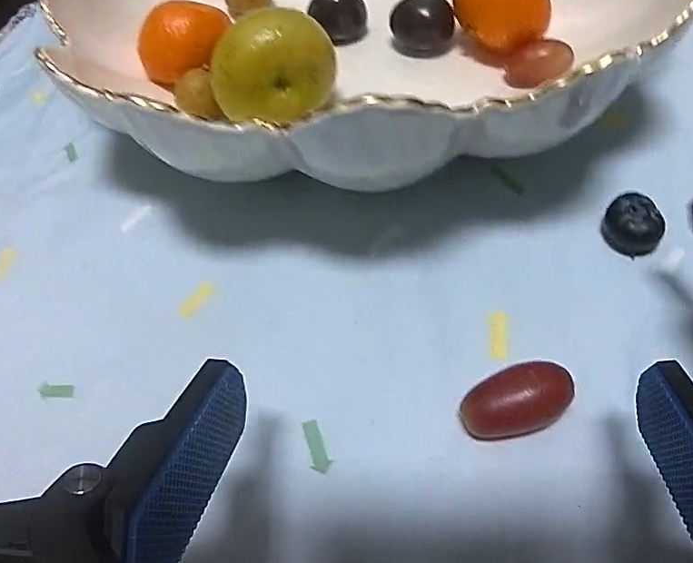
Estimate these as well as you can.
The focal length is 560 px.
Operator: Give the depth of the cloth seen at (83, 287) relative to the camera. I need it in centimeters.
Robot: Close to 18.9 centimeters.
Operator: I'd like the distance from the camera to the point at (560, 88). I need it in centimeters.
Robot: Close to 12.5 centimeters.
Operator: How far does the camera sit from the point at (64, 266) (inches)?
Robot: It's about 7.7 inches away.
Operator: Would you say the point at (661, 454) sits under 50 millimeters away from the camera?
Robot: no
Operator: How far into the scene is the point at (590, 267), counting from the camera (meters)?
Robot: Its depth is about 0.165 meters.
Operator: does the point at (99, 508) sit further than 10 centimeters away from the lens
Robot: no
